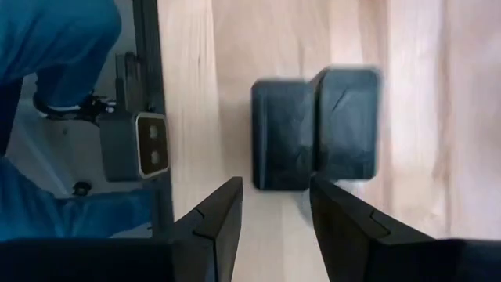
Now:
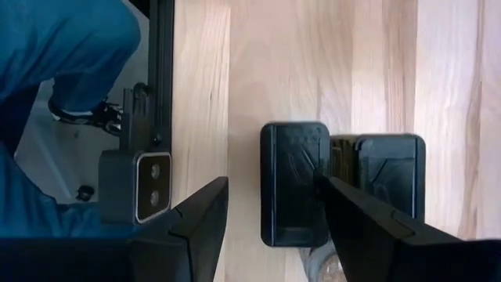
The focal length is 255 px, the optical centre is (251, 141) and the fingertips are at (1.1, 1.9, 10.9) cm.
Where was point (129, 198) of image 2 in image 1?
[131, 155]
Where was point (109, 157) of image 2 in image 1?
[108, 120]
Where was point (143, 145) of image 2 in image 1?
[139, 110]
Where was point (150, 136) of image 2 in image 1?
[145, 103]
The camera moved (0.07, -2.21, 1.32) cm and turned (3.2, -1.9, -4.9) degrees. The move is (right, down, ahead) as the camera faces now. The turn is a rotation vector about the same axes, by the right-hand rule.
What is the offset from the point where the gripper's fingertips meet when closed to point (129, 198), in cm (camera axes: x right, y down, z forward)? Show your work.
In image 1: (131, 155)
Lens distortion: small
With the camera's turn undone = (131, 155) rotated by (-3.2, 1.9, 4.9) degrees = (139, 159)
Shift in y = 159 − 198 = -39 px
Pixels from centre = 159 − 141 = 18 px
Depth = (focal length × move down − pixels from centre × move ahead) ÷ shift = (255 × (-2.21) − 18 × 1.32) ÷ (-39) = (-563.55 − 23.76) ÷ (-39) = -587.31 ÷ (-39) = 15.1 cm
Right of the camera = (x − centre x) × depth ÷ focal length = (129 − 251) × 15.1 ÷ 255 = -7.2 cm
Down from the camera = (y − centre y) × depth ÷ focal length = (198 − 141) × 15.1 ÷ 255 = 3.4 cm
Offset = (right, down, depth) − fingertips = (-7.2, 3.4, 15.1) − (1.1, 1.9, 10.9) = (-8.3, 1.5, 4.2) cm
Between the fingers? no
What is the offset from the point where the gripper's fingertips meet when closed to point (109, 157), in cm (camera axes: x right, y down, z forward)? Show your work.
In image 1: (108, 120)
Lens distortion: small
With the camera's turn undone = (108, 120) rotated by (-3.2, 1.9, 4.9) degrees = (121, 123)
Shift in y = 123 − 157 = -34 px
Pixels from centre = 123 − 141 = -18 px
Depth = (focal length × move down − pixels from centre × move ahead) ÷ shift = (255 × (-2.21) − (-18) × 1.32) ÷ (-34) = (-563.55 − (-23.76)) ÷ (-34) = -539.79 ÷ (-34) = 15.9 cm
Right of the camera = (x − centre x) × depth ÷ focal length = (109 − 251) × 15.9 ÷ 255 = -8.9 cm
Down from the camera = (y − centre y) × depth ÷ focal length = (157 − 141) × 15.9 ÷ 255 = 1.0 cm
Offset = (right, down, depth) − fingertips = (-8.9, 1.0, 15.9) − (1.1, 1.9, 10.9) = (-10.0, -0.9, 5.0) cm
Between the fingers? no
